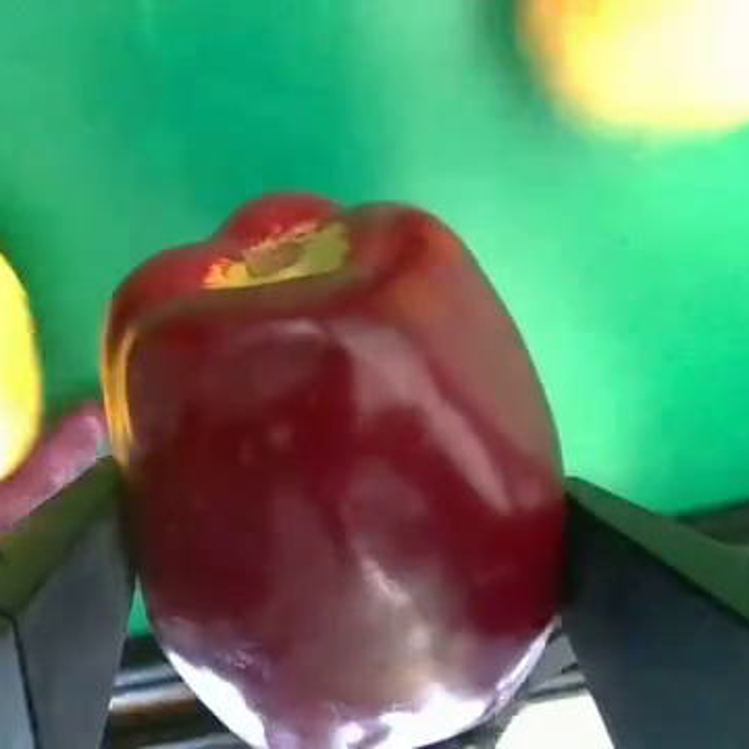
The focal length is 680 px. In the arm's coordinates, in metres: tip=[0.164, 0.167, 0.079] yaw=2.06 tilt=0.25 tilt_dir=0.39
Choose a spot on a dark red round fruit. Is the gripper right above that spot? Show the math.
Dark red round fruit: pixel (327, 479)
Spot straight below the gripper: (364, 493)
Error right in the image ~ -0.007 m
Error up in the image ~ 0.025 m
Image right, in the arm's axes = (cos(yaw), sin(yaw)) = (cos(2.06), sin(2.06)) = (-0.470, 0.883)
Image up, in the arm's axes = (-sin(yaw), cos(yaw)) = (-0.883, -0.470)
Move = error right * image right + error up * image up = -0.007 * (-0.470, 0.883) + 0.025 * (-0.883, -0.470) = (-0.019, -0.018) m
Goal = tip + move = (0.164, 0.167) + (-0.019, -0.018) = (0.145, 0.149) m
Length of the move = sqrt((-0.019)**2 + (-0.018)**2) = 0.026 m
Lined up (within 0.02 m)? 0.026 >= 0.02, so no
